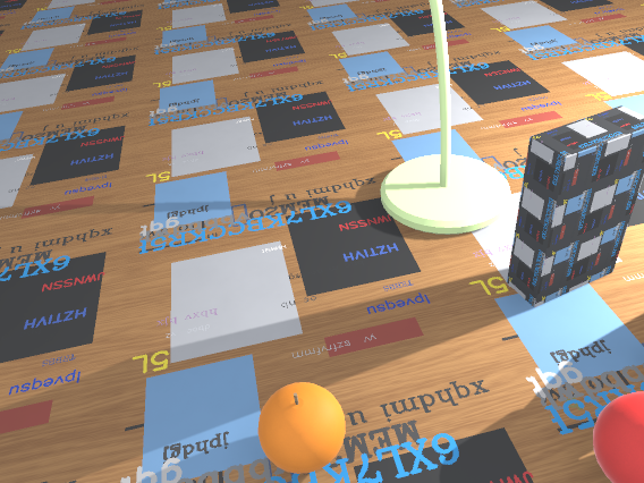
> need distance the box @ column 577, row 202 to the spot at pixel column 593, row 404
6.1 inches.
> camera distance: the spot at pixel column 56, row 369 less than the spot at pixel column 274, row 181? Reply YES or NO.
YES.
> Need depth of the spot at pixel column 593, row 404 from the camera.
16.4 inches.
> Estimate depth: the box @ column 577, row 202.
17.1 inches.
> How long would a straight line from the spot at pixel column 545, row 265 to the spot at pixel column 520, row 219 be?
1.7 inches.
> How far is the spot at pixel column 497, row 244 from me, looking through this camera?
22.4 inches.
